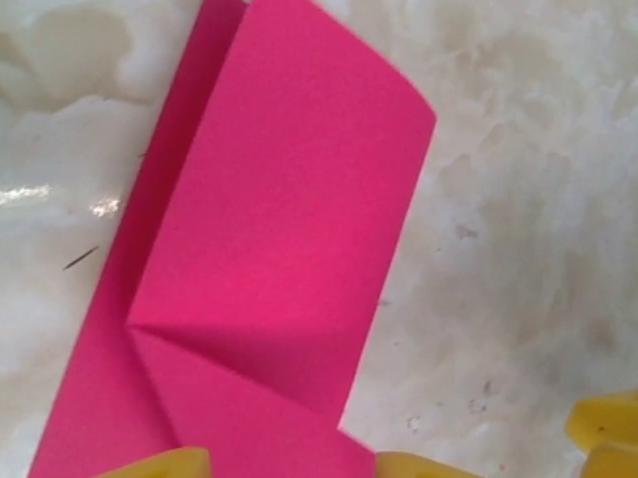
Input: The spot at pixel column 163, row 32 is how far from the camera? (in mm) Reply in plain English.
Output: In camera coordinates, the spot at pixel column 163, row 32 has a depth of 173 millimetres.
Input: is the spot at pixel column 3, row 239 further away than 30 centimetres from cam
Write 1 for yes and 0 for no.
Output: 0
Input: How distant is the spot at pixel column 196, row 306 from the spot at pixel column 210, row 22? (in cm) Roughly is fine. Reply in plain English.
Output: From the spot at pixel column 210, row 22 to the spot at pixel column 196, row 306 it is 8 centimetres.
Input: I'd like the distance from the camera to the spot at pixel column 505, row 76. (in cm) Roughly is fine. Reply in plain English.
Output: In camera coordinates, the spot at pixel column 505, row 76 has a depth of 26 centimetres.
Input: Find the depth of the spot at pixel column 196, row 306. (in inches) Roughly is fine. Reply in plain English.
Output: Looking through the camera, the spot at pixel column 196, row 306 is about 7 inches away.
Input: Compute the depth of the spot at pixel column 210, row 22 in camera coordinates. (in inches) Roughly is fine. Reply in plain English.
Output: Looking through the camera, the spot at pixel column 210, row 22 is about 7 inches away.
